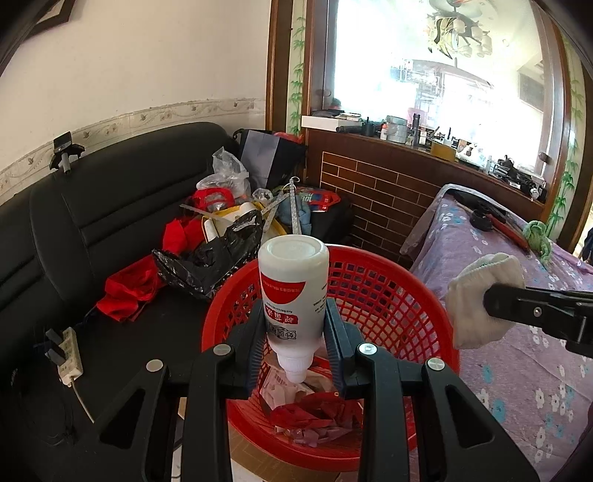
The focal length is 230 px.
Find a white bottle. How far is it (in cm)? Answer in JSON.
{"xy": [293, 282], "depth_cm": 8.6}
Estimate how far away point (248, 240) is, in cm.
56.9
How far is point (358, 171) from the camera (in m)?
0.950
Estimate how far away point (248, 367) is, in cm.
7.2
